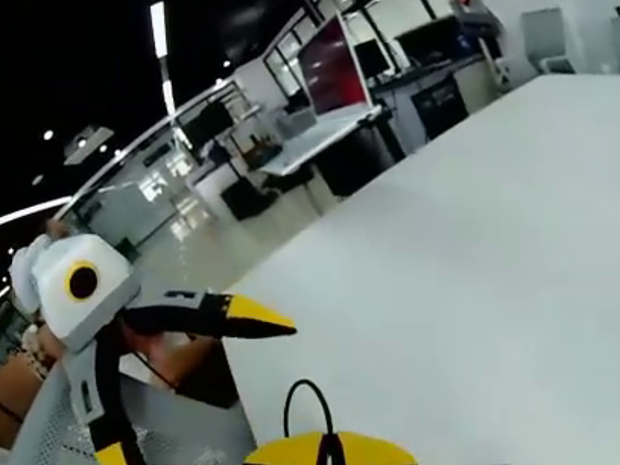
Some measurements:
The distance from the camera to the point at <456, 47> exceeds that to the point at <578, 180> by one hundred seventy-nine centimetres.
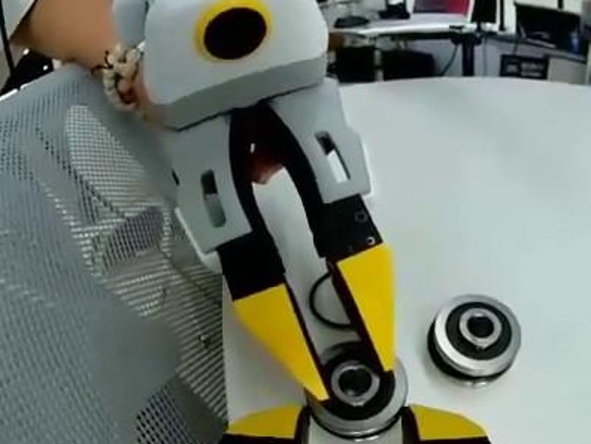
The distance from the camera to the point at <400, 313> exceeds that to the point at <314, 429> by four centimetres.
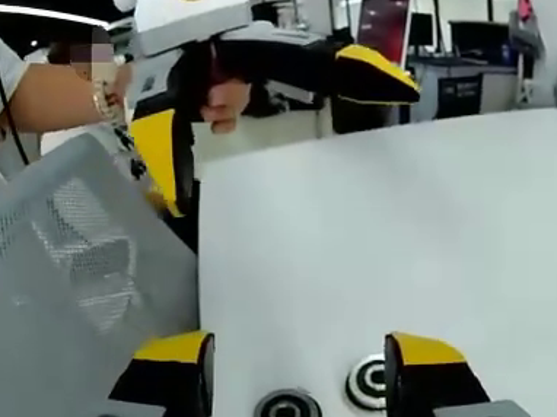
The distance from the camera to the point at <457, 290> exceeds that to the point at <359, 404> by eight centimetres.
